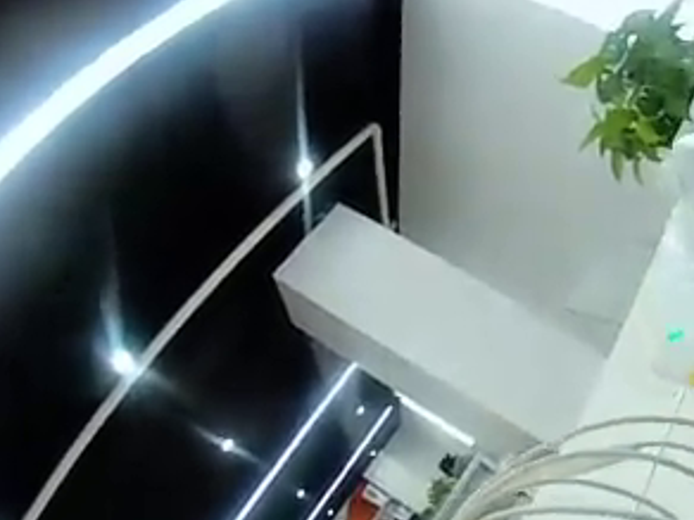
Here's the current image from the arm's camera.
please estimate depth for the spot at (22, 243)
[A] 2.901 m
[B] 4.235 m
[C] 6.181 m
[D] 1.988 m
[D]
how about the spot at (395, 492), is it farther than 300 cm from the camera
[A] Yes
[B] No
[A]
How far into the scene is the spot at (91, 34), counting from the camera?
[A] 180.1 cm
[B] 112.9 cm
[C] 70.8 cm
[A]
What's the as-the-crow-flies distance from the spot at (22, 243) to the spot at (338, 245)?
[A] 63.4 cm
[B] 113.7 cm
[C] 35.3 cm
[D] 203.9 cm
[D]
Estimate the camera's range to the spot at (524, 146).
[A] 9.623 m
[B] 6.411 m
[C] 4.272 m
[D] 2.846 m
[D]
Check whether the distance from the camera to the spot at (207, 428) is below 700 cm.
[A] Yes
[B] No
[A]
